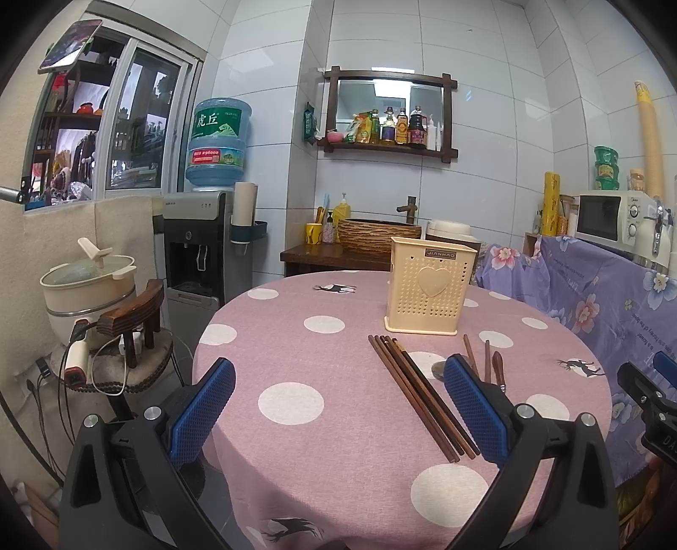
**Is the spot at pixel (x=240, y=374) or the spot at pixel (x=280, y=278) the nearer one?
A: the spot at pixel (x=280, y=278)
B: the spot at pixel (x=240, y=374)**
B

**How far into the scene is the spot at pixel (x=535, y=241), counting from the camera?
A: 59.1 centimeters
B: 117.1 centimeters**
B

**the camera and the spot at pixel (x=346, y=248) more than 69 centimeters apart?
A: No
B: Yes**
B

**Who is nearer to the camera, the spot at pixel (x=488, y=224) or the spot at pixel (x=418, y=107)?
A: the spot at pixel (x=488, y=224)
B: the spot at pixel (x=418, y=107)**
B

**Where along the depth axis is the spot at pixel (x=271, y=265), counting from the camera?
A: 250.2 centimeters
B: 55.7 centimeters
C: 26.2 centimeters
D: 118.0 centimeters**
D

